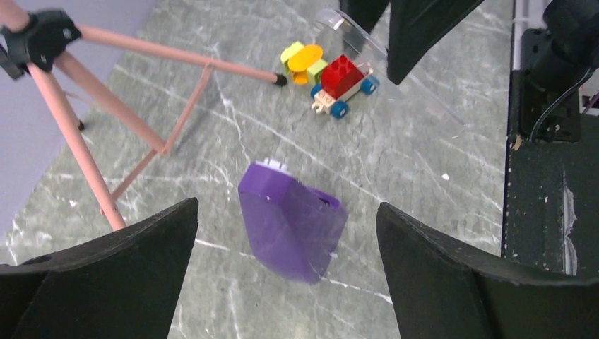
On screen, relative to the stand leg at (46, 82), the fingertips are lower.
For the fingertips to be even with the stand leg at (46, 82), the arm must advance 14 cm.
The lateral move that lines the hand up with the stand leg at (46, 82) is 22 cm to the left.
